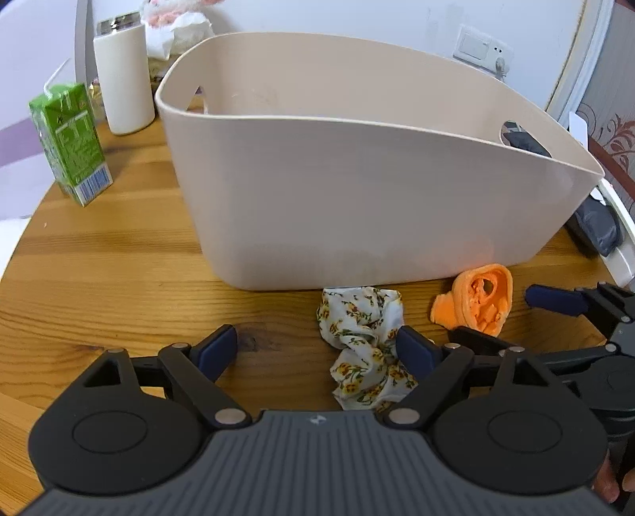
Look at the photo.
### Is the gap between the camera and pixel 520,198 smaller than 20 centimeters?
yes

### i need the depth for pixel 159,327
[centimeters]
16 centimeters

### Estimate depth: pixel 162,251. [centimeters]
19 centimeters

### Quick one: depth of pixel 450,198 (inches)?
5 inches

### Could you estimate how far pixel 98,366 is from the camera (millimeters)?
72 millimeters

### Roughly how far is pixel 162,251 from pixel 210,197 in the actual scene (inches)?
4 inches

